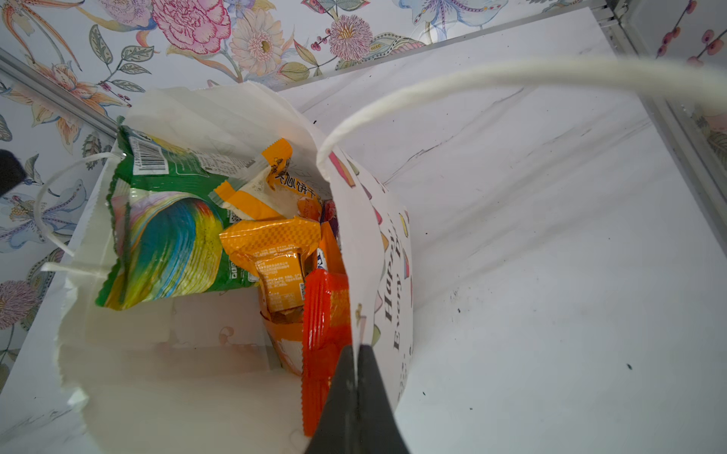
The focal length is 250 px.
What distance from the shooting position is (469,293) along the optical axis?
1.032ft

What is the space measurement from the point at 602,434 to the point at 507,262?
6.43 inches

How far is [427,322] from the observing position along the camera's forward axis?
1.036 feet

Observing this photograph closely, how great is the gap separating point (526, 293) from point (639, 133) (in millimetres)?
247

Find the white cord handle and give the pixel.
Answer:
(472,78)

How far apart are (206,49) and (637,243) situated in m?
0.78

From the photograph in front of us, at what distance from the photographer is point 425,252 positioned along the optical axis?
348 millimetres

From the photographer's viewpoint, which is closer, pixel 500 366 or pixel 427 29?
pixel 500 366

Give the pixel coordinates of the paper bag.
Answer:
(392,275)

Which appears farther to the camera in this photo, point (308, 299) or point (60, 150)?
point (60, 150)

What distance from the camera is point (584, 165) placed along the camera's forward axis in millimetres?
330

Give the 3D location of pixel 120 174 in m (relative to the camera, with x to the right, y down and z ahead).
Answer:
(-0.143, -0.023, 0.156)

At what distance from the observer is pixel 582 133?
0.34 m

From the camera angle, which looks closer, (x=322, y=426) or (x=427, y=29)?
(x=322, y=426)

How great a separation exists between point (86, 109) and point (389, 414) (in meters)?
0.99

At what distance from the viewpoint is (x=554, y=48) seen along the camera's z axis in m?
0.41

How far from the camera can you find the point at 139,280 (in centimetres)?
14.6

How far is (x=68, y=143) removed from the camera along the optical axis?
654 millimetres

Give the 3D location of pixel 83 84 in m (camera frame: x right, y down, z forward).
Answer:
(-0.667, -0.300, 0.624)
